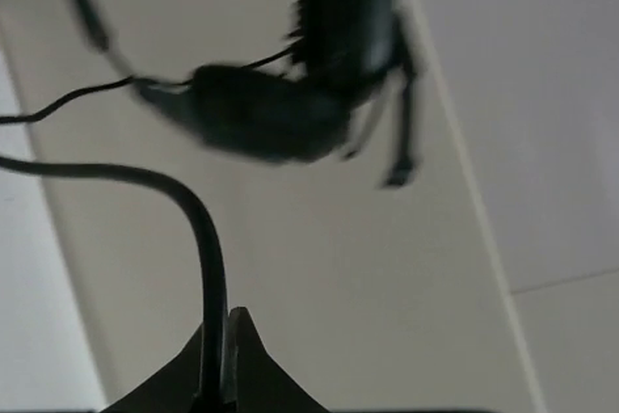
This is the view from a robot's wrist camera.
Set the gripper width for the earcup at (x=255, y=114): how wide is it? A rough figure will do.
Roughly 0.04 meters.
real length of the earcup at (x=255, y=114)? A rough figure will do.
Around 0.08 meters long.
